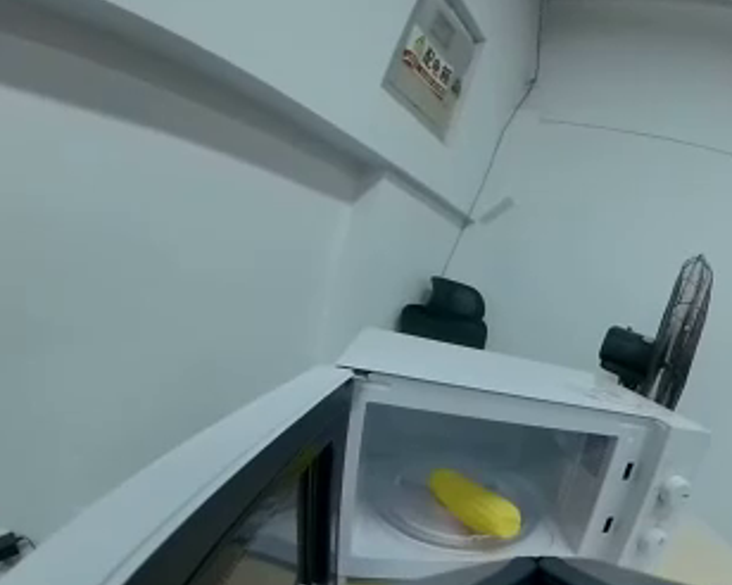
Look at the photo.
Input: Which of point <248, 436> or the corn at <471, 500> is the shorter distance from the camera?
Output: point <248, 436>
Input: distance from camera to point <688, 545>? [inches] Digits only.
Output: 13.5
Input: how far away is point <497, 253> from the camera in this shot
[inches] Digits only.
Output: 69.9
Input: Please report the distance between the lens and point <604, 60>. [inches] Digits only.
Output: 61.4
